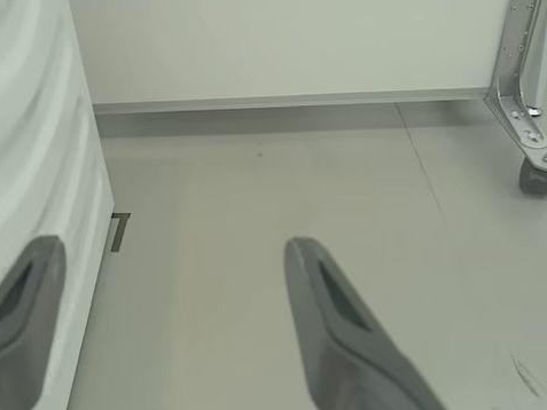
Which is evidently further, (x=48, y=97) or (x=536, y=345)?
(x=536, y=345)

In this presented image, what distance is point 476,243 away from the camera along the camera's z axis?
81.6 centimetres

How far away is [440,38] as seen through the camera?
91.5 centimetres

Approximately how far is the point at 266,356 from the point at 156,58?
1.640 feet

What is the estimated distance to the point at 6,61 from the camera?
436 millimetres

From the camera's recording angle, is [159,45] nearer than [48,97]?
No

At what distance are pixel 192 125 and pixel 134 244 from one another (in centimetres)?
34.4

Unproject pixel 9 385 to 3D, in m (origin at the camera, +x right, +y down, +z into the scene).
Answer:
(-0.037, 0.026, 0.073)

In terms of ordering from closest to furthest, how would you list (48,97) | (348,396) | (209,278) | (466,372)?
1. (348,396)
2. (48,97)
3. (466,372)
4. (209,278)

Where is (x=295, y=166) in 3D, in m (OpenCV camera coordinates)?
(0.026, -0.063, 0.953)

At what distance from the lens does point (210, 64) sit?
2.944 feet

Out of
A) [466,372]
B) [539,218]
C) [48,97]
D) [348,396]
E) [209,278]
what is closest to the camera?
[348,396]

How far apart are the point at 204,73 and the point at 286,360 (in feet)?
1.577

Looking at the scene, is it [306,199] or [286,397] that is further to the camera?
[306,199]

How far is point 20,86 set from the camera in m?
0.466

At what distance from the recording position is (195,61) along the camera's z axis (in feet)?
2.927

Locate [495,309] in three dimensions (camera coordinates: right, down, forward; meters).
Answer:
(0.253, 0.124, 0.722)

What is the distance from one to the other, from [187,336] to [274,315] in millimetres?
111

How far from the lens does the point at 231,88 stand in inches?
36.43

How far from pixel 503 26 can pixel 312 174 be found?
33.9 centimetres

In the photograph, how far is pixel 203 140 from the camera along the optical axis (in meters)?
1.020

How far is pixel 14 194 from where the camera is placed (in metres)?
0.437

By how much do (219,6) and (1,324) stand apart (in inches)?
32.65
